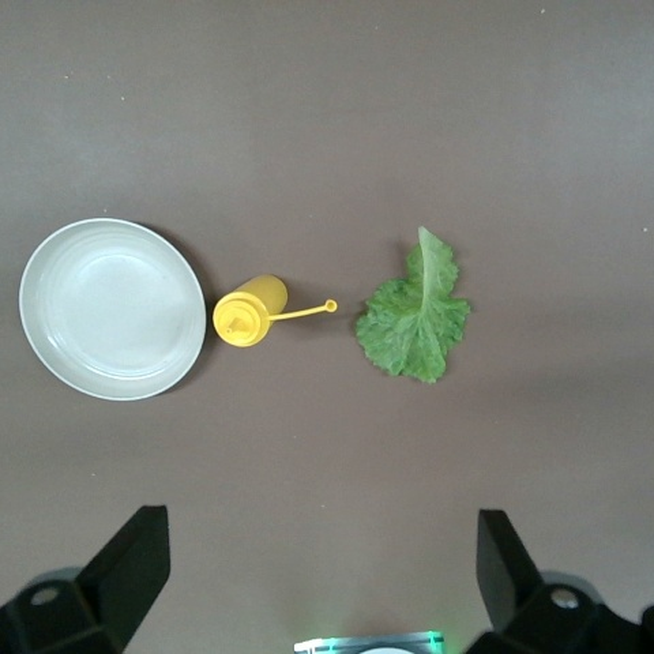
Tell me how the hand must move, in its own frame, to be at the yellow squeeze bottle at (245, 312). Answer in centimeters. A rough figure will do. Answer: Left 8 cm, up 4 cm, forward 27 cm
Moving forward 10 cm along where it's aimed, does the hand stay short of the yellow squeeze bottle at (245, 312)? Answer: Yep
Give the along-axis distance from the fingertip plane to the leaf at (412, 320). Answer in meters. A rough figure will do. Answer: Roughly 0.41 m
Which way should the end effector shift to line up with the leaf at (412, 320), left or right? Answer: Right
